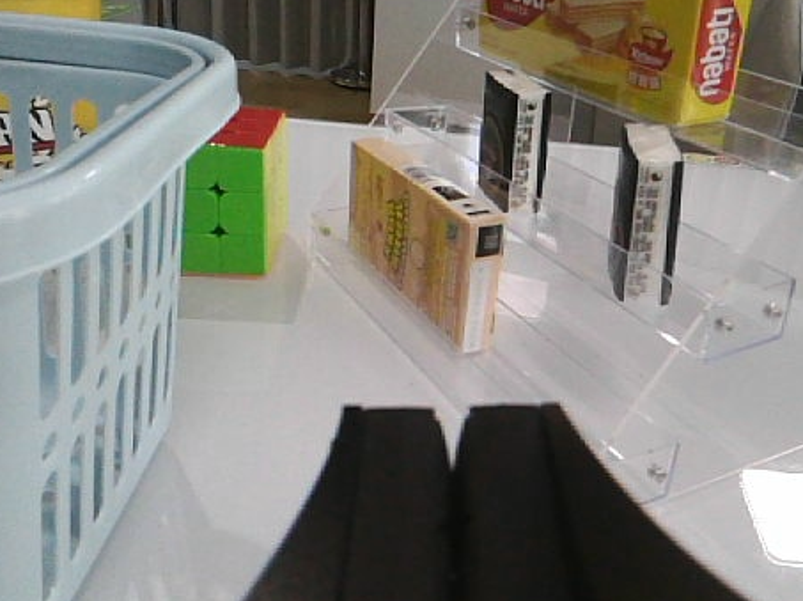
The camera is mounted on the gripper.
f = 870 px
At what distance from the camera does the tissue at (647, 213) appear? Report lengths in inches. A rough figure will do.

Roughly 16 in from the viewpoint.

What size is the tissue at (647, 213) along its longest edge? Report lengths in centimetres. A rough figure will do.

close to 8 cm

